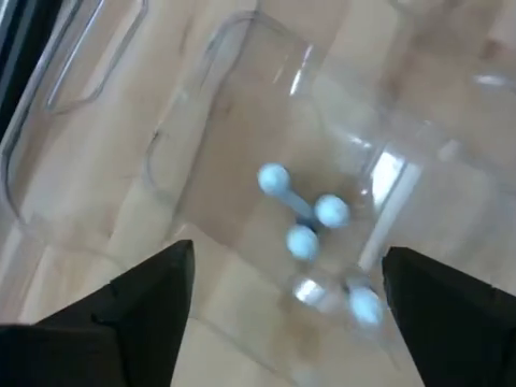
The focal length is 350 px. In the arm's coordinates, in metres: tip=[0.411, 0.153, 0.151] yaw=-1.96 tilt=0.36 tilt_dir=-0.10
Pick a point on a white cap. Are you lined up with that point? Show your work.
White cap: pixel (302, 238)
Where the gripper would land: (296, 228)
Error right in the picture ≈ 0.003 m
Error up in the picture ≈ -0.005 m
Picture right, in the arm's axes = (cos(yaw), sin(yaw)) = (cos(-1.96), sin(-1.96)) = (-0.379, -0.925)
Picture up, in the arm's axes = (-sin(yaw), cos(yaw)) = (0.925, -0.379)
Move = error right × picture right + error up × picture up = 0.003 × (-0.379, -0.925) + (-0.005) × (0.925, -0.379) = (-0.006, -0.001) m
New position = tip + move = (0.411, 0.153) + (-0.006, -0.001) = (0.405, 0.152) m
Length of the move = √((-0.006)² + (-0.001)²) = 0.006 m
Lined up (within 0.02 m)? 0.006 < 0.02, so yes
